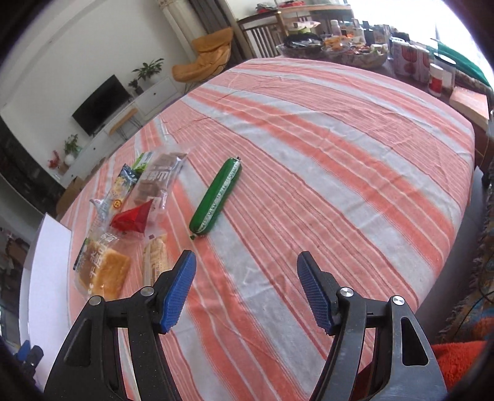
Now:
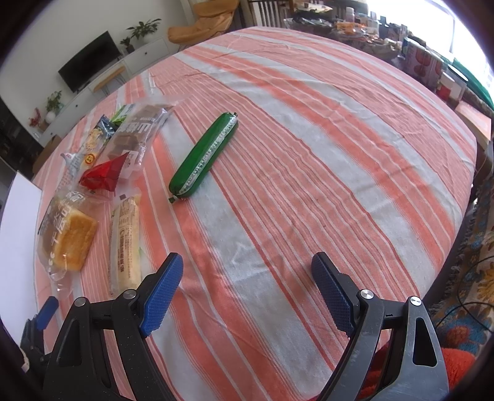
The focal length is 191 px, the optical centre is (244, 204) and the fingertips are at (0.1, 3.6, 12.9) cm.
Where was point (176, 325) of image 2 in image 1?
[200, 336]
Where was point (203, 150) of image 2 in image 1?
[214, 194]
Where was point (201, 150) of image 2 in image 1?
[213, 194]
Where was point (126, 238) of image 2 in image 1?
[157, 270]
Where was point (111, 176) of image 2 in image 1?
[140, 219]
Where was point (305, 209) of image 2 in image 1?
[301, 234]
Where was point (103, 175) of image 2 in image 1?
[133, 219]
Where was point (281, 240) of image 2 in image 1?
[282, 262]
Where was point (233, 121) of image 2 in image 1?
[236, 165]
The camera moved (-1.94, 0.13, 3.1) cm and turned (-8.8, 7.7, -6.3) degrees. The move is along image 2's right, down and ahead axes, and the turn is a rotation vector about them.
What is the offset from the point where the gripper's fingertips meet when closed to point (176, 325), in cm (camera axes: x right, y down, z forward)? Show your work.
In image 1: (200, 336)
Lens distortion: too large to triangulate
Depth ≈ 11.2 cm
Right of the camera ≈ -5.0 cm
Down from the camera ≈ 8.9 cm
From the fingertips = (right, down, depth) - fingertips = (-5.0, 8.9, 11.2) - (0.1, 3.6, 12.9) = (-5.1, 5.3, -1.7) cm
Would closing now pinch that exact spot? no
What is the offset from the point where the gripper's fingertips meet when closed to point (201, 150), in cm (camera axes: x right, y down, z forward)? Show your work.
In image 1: (213, 194)
Lens distortion: too large to triangulate
Depth ≈ 15.5 cm
Right of the camera ≈ -3.7 cm
Down from the camera ≈ -4.6 cm
From the fingertips = (right, down, depth) - fingertips = (-3.7, -4.6, 15.5) - (0.1, 3.6, 12.9) = (-3.8, -8.2, 2.6) cm
Would closing now pinch that exact spot? no
